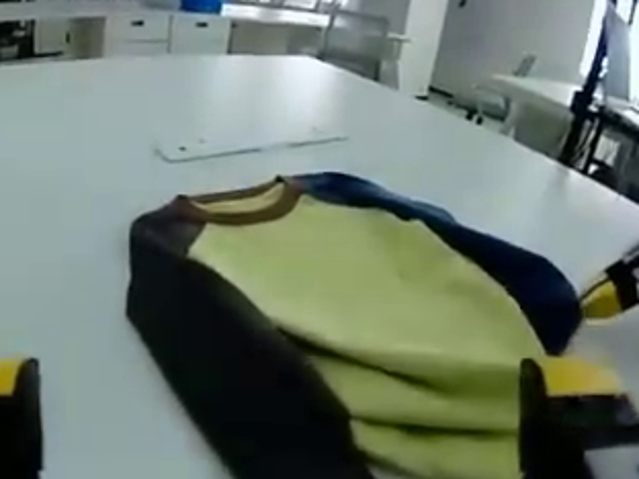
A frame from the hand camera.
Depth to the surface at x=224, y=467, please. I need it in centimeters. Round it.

20 centimeters.

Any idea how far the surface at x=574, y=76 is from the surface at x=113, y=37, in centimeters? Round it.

461 centimeters.

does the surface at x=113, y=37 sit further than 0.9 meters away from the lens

Yep.

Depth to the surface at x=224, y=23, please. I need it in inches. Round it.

94 inches.

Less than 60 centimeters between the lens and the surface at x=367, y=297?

Yep.

